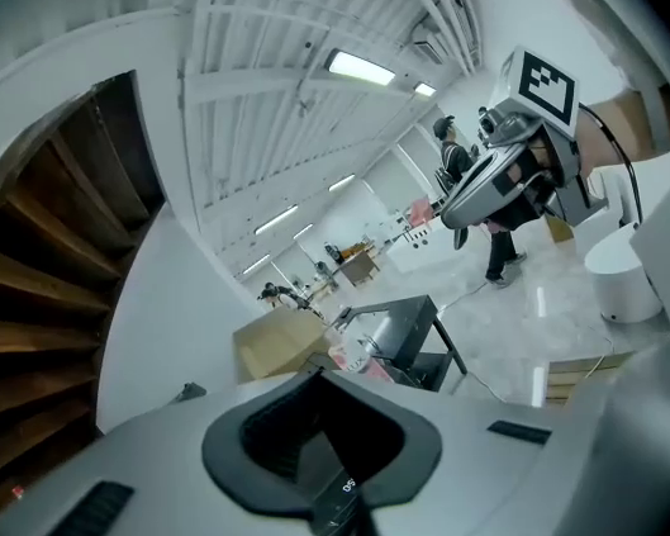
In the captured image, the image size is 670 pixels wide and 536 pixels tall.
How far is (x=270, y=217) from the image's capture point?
4218mm

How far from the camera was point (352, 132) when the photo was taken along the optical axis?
10.845 feet

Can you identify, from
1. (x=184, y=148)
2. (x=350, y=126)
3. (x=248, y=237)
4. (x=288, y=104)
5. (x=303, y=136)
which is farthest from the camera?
(x=248, y=237)

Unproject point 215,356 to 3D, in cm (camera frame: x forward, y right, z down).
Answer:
(128.3, -96.8, 72.8)

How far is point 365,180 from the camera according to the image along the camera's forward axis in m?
6.34

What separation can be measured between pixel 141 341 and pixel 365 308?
1.89m

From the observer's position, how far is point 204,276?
1416mm

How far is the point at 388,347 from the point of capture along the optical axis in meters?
1.01

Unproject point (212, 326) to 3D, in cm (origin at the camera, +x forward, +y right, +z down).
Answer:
(134.1, -101.4, 48.0)

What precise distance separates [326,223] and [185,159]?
5594 millimetres

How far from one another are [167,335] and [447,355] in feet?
7.01

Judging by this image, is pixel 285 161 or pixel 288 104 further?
pixel 285 161

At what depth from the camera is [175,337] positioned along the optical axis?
3.704 ft

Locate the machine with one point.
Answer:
(342, 477)

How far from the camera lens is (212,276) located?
1.46m

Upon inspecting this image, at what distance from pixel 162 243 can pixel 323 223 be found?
5.55 m

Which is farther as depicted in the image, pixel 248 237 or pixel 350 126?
pixel 248 237

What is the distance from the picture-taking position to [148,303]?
3.491 ft
